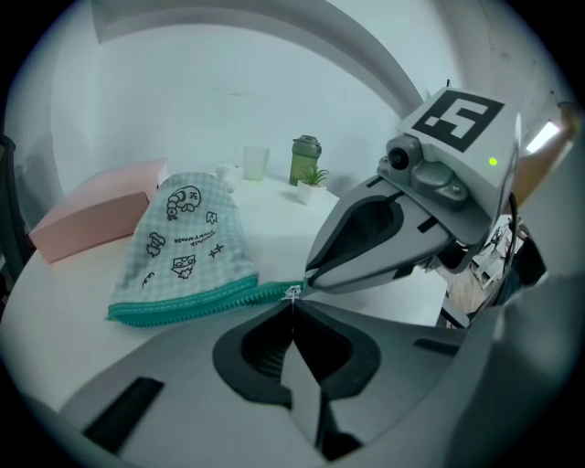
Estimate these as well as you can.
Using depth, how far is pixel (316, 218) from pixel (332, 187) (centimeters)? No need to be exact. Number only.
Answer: 65
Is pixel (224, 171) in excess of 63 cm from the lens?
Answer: Nope
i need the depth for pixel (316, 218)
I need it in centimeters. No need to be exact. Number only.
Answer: 27
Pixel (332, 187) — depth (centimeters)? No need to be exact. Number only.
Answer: 83
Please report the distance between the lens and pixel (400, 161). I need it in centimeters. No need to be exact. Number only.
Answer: 8
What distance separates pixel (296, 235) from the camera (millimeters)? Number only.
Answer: 211
